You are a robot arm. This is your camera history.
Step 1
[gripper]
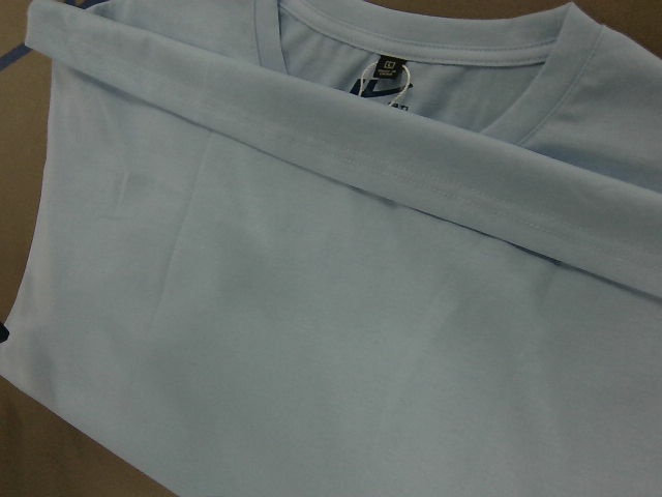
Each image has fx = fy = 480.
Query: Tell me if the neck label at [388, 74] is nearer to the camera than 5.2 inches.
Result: no
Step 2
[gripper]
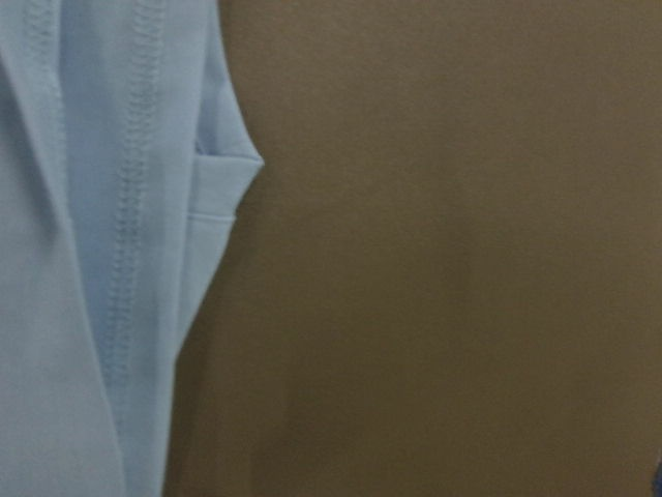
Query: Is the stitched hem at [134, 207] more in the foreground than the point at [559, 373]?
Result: yes
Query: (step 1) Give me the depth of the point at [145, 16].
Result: 12.9 inches
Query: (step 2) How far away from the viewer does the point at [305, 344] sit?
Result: 6.1 inches
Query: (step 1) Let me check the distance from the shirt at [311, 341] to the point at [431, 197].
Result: 4.4 inches
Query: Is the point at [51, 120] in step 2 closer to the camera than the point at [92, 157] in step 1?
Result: yes
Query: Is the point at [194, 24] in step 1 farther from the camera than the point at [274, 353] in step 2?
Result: yes
